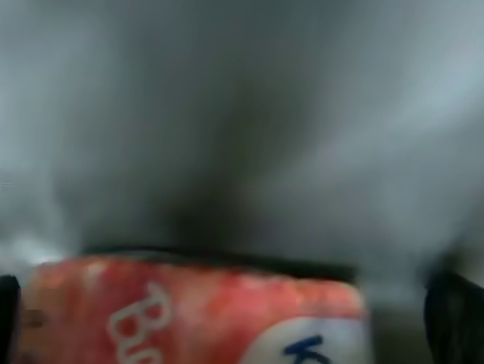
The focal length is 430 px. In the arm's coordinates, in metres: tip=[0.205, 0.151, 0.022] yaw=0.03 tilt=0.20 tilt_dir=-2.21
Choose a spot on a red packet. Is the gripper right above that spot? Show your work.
Red packet: pixel (143, 322)
Where the gripper would land: (233, 276)
Error right in the image ≈ -0.015 m
Error up in the image ≈ 0.009 m, ignoring height (the point only appears below the landing spot because of the viewpoint)
Image right, in the arm's axes = (cos(yaw), sin(yaw)) = (cos(0.03), sin(0.03)) = (1.000, 0.030)
Image up, in the arm's axes = (-sin(yaw), cos(yaw)) = (-0.030, 1.000)
Move = error right · image right + error up · image up = -0.015 · (1.000, 0.030) + 0.009 · (-0.030, 1.000) = (-0.015, 0.009) m
Target = tip + move = (0.205, 0.151) + (-0.015, 0.009) = (0.190, 0.160) m
Length of the move = √((-0.015)² + 0.009²) = 0.017 m
Lined up (within 0.02 m)? 0.017 < 0.02, so yes
